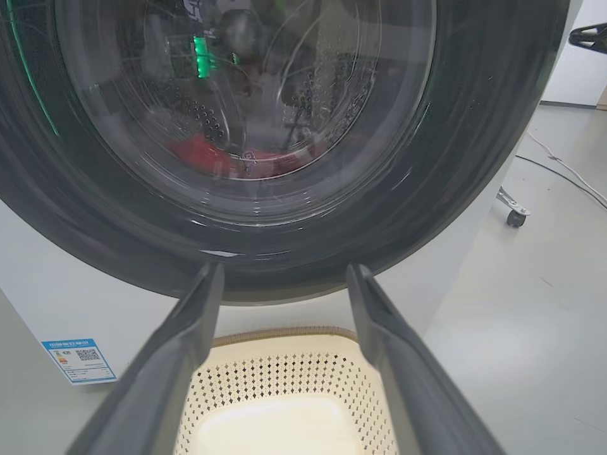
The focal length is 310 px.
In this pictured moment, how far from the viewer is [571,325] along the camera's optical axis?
2.154 ft

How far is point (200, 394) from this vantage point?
1.318 ft

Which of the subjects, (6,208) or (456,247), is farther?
(456,247)

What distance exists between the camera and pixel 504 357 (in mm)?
574

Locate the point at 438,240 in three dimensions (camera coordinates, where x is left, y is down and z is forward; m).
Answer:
(-0.165, 0.017, 0.383)

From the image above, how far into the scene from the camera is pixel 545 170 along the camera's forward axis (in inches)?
53.58

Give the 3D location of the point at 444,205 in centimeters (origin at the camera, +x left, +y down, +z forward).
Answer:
(-13.5, -2.0, 30.0)

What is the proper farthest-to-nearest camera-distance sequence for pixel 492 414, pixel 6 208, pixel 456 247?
pixel 492 414 > pixel 456 247 > pixel 6 208

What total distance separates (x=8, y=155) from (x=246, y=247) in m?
0.202

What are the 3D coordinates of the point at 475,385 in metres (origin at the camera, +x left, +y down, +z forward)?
(-0.286, 0.264, 0.519)

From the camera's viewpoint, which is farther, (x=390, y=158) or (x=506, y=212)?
(x=506, y=212)

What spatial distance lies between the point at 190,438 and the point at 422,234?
38.7cm

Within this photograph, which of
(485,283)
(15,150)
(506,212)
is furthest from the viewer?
(506,212)

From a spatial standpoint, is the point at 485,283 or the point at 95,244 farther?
the point at 485,283

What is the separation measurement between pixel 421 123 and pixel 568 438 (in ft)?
1.772

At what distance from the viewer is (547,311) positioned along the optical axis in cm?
68.3

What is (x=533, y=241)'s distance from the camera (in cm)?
90.5

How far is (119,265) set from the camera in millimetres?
278

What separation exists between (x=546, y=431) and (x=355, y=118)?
0.550m

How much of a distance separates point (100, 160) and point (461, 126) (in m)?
0.311

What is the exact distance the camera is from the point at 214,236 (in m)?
0.302

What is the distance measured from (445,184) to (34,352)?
0.662 meters

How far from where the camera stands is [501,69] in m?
0.240
